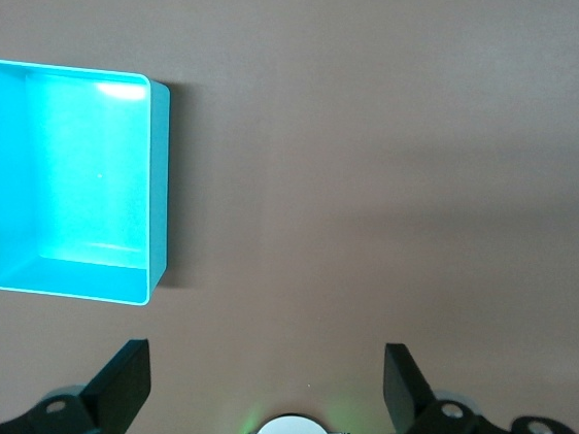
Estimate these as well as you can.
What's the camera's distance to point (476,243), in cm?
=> I'd say 63.8 cm.
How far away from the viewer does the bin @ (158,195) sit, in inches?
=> The depth is 23.0 in.
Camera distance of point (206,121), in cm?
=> Point (206,121) sits about 60.5 cm away.
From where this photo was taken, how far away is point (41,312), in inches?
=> Around 27.8 in.
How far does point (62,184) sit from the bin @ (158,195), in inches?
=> ~7.3 in
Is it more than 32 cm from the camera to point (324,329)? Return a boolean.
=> true
